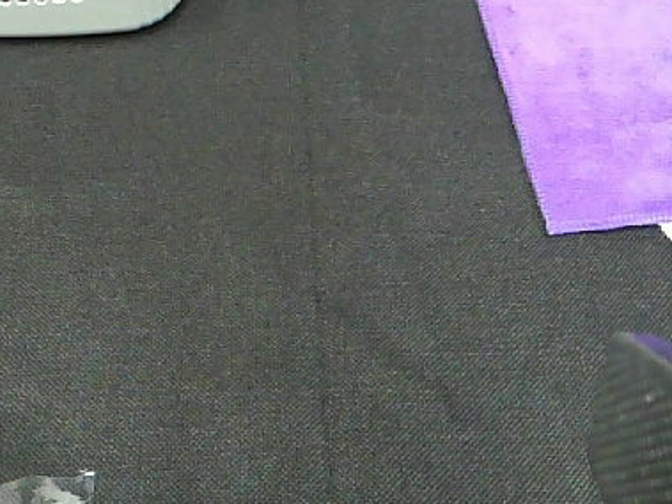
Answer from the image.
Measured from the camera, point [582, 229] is 17.1 inches away.
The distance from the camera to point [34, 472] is 13.6 inches.
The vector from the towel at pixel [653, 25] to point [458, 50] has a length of 4.5 inches.
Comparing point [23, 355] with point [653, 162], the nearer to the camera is point [23, 355].
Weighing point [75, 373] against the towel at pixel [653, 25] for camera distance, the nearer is point [75, 373].
